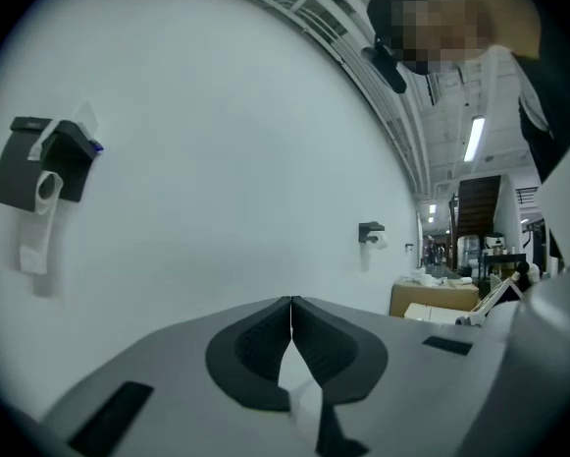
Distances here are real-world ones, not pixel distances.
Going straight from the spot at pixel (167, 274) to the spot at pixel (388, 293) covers 1528 mm.
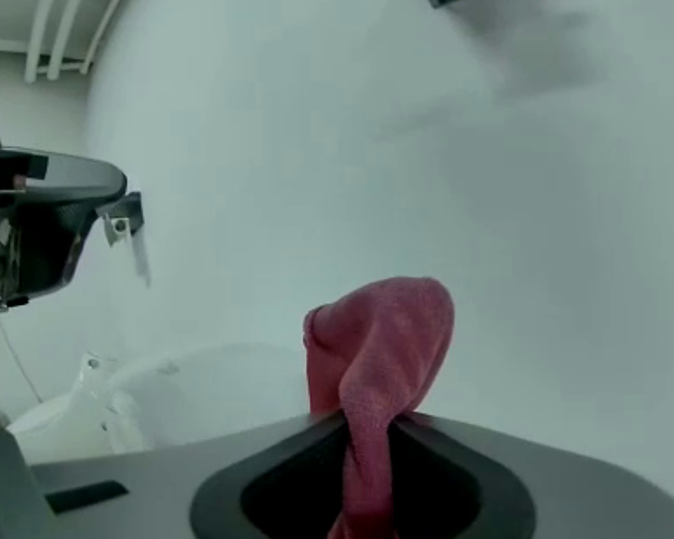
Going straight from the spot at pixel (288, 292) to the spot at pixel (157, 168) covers 614 mm.
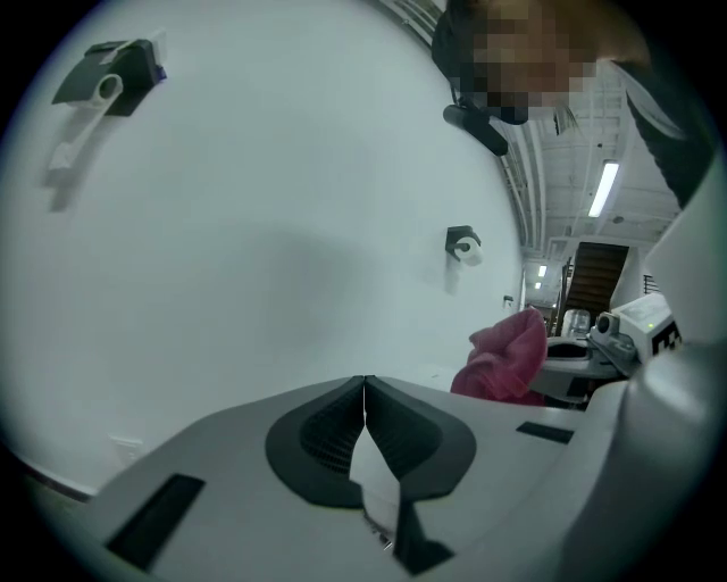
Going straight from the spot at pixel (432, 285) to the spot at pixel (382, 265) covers 269 mm.
